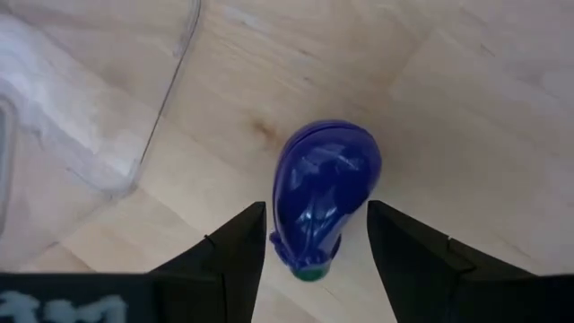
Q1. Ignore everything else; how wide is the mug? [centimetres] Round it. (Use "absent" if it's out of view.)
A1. absent

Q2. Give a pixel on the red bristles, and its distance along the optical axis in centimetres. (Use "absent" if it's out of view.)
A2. absent

